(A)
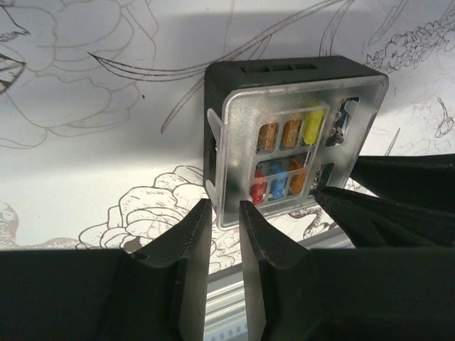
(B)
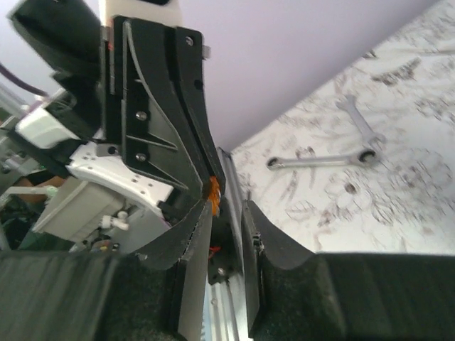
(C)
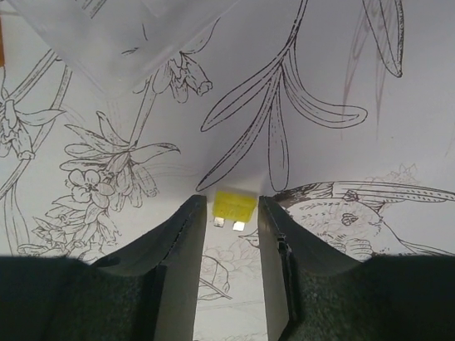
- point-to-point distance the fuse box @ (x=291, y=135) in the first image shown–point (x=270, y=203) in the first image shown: 44 millimeters
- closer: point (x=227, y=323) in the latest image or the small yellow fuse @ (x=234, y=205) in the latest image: The small yellow fuse @ (x=234, y=205) in the latest image
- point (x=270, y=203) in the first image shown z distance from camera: 160 millimeters
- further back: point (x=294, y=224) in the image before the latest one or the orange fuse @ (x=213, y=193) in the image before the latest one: Point (x=294, y=224) in the image before the latest one
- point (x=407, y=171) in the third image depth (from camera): 147 millimeters
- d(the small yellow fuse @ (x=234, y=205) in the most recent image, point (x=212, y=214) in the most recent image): 13 millimeters
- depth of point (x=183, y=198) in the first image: 183 millimeters
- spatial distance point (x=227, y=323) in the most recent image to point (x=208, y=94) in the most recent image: 133 millimeters
